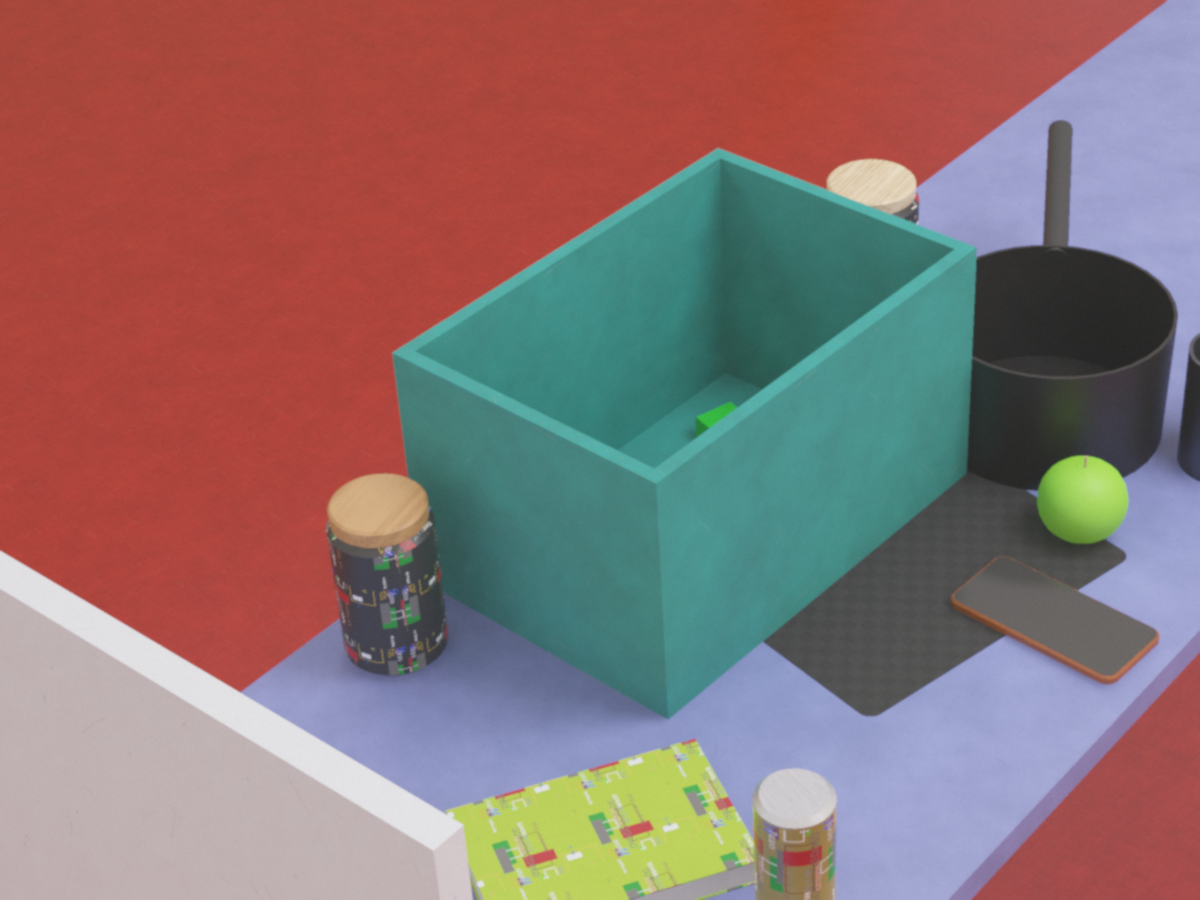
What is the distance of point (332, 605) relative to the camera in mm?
3270

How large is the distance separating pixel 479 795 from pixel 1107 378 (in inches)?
23.69

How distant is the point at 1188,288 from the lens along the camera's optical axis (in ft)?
7.230

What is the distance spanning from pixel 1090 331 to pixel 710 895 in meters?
0.703

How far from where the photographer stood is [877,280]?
1.944 m

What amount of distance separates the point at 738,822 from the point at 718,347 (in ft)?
1.843

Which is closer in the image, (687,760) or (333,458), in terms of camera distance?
(687,760)

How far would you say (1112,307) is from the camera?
2.066 meters

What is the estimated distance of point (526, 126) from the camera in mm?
4309

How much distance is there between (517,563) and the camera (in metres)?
1.818

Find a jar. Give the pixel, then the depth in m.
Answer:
(387, 574), 1.771 m

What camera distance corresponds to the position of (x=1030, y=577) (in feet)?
6.155

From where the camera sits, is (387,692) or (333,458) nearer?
(387,692)

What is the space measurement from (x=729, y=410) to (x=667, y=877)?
535 millimetres

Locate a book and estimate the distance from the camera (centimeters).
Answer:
(611, 834), 166.1 centimeters

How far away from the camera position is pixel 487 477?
1789mm

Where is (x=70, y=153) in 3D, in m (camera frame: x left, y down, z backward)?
(0.948, -0.531, -4.321)

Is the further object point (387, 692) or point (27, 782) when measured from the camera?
point (387, 692)

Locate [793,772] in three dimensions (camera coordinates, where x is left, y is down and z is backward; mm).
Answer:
(-124, 206, -1541)
